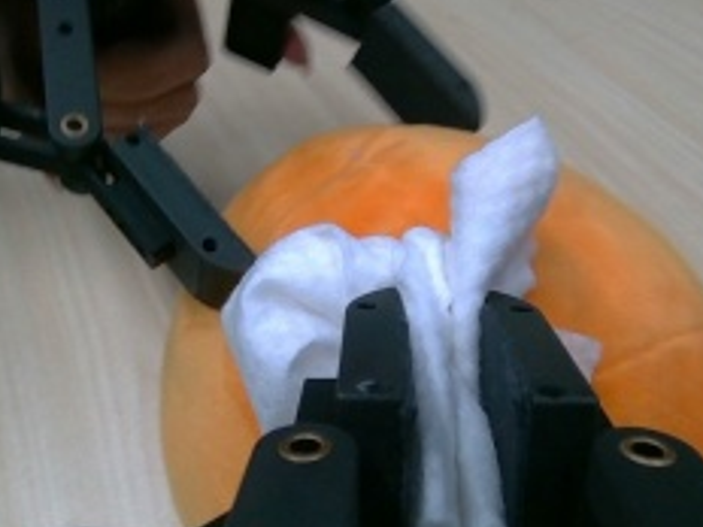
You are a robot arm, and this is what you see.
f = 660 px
I want the one farther from the camera, point (80, 240) or the crumpled white tissue located at (337, 295). point (80, 240)
Q: distance between the crumpled white tissue located at (337, 295) and the orange plush fruit located at (653, 328)? 51 mm
Depth reading at the orange plush fruit located at (653, 328)? 102 mm
Check which of point (104, 37) and point (219, 243) is farther from the camera. point (104, 37)
distance point (331, 313) and point (598, 283) 47 mm
Distance from point (104, 37) to point (219, 243)? 90 mm
Pick the nearer of point (525, 483) and point (331, 313). point (525, 483)
